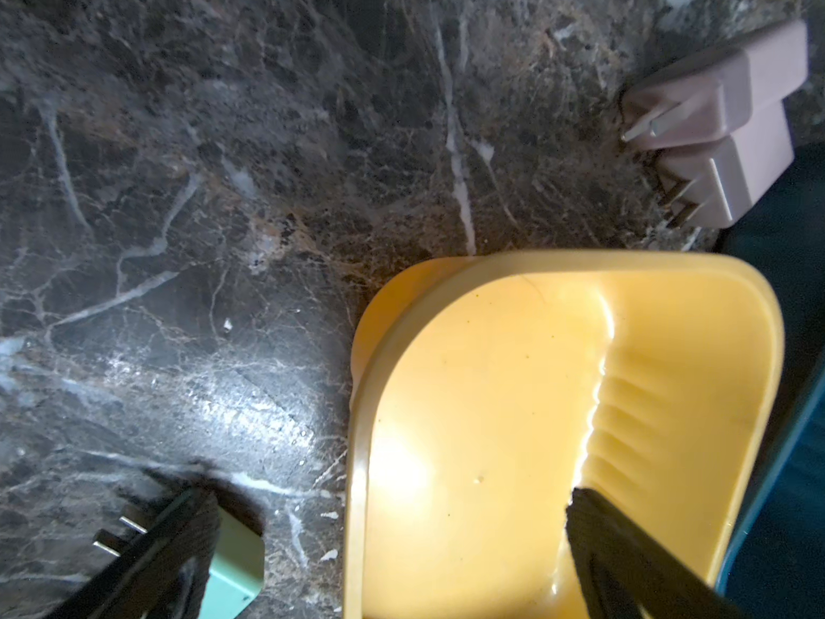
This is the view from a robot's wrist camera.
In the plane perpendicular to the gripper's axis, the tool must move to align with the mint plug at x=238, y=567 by 6 centimetres left and 7 centimetres down.
